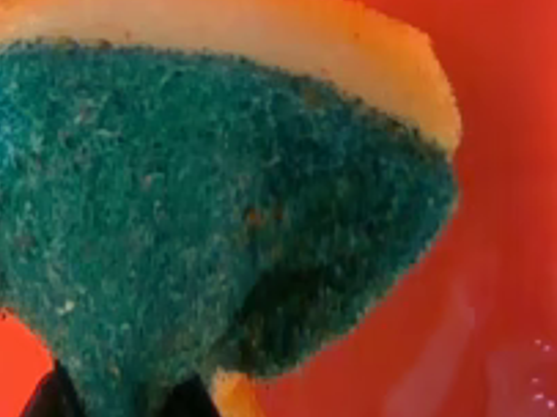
Between the sponge at pixel (179, 198) and the point at (481, 377), which is at greater depth? Reply in plain English.
The point at (481, 377) is the farther one.
Say whether the point at (443, 305) sits closer to the lens than the point at (17, 160) does.
Nope.
Could you estimate how far the point at (264, 256) is from the camera? Reply in plain English.
I'd estimate 3.1 inches.
